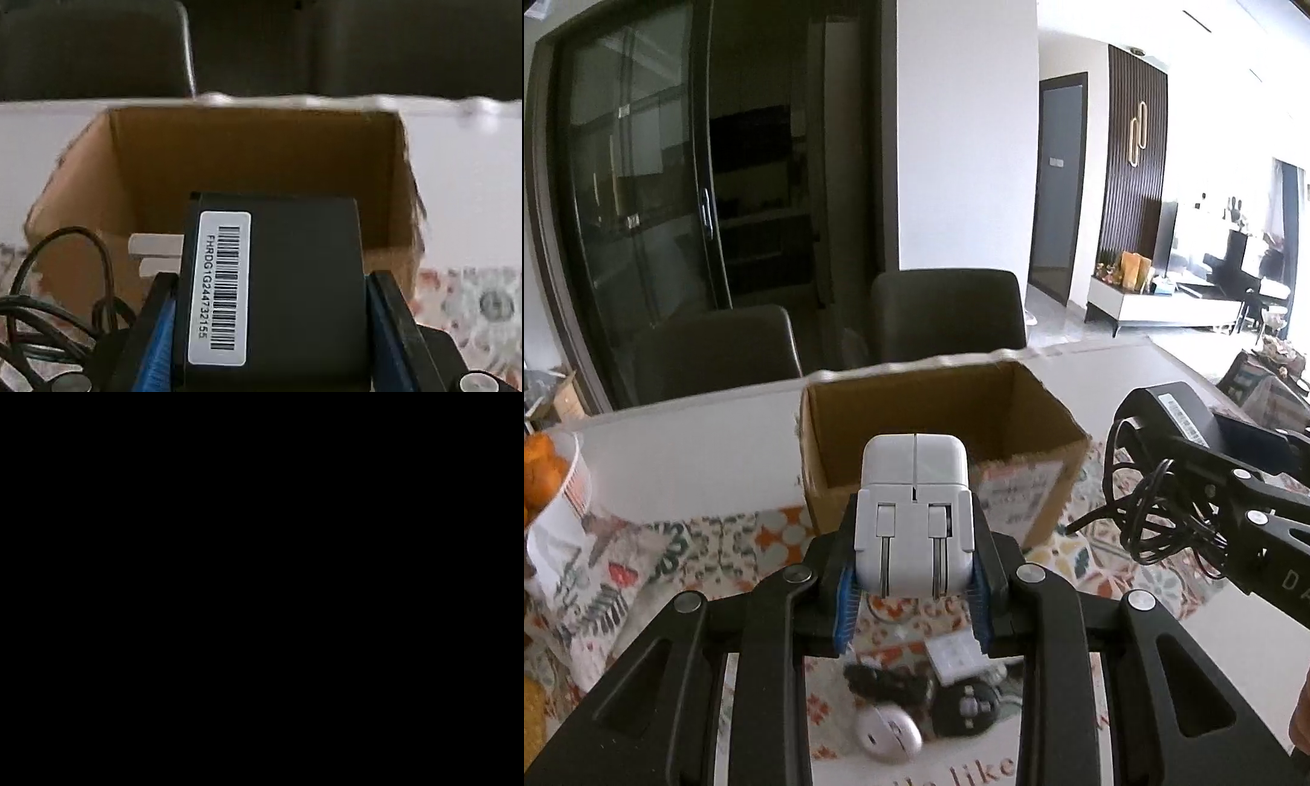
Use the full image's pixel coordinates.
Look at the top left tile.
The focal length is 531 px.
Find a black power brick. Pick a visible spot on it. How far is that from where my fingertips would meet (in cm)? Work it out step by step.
Where the fingertips would meet: at (277, 296), depth ≈ 12.9 cm
Black power brick: at (273, 302), depth ≈ 11.0 cm
Forward = object depth - fingertip depth = 11.0 - 12.9 = -1.9 cm
Right of the fingertips ≈ -0.1 cm
Down from the fingertips ≈ -0.4 cm
Total distance = √(forward² + right² + down²) = √((-1.9)² + (-0.1)² + (-0.4)²) = 1.9 cm
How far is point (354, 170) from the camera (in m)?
0.41
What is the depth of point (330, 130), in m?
0.39
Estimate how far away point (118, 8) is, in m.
0.77
